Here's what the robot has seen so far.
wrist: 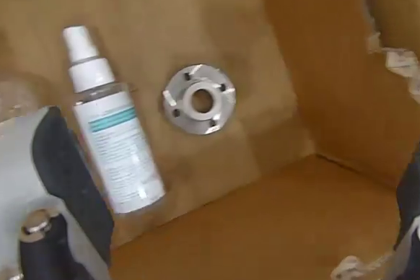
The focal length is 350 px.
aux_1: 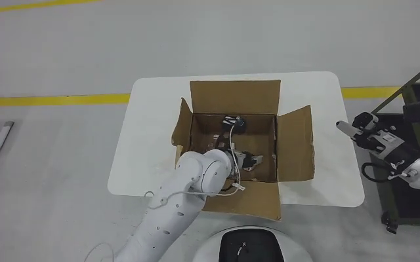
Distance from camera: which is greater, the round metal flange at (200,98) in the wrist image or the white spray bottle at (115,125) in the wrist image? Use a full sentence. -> Of the round metal flange at (200,98) in the wrist image and the white spray bottle at (115,125) in the wrist image, the camera is farther from the round metal flange.
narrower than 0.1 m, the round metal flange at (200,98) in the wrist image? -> Yes
